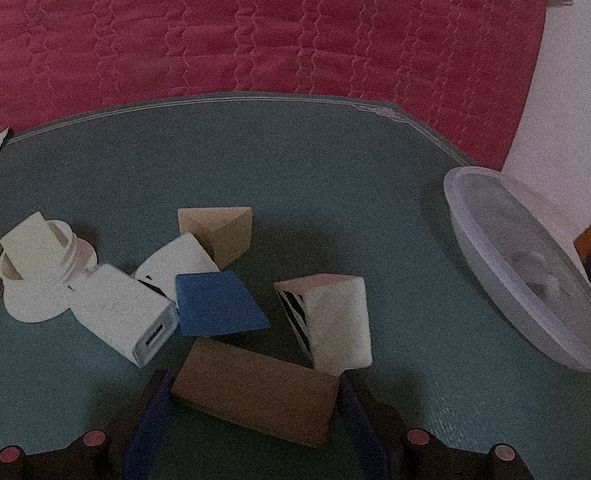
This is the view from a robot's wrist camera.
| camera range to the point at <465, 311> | 6.8 inches. |
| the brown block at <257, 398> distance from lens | 3.9 inches. |
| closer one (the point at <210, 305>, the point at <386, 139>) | The point at <210, 305>. |
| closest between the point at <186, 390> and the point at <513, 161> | The point at <186, 390>. |
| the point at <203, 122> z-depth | 13.1 inches. |
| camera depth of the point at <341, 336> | 5.1 inches. |
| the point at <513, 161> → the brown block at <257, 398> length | 39.8 inches. |
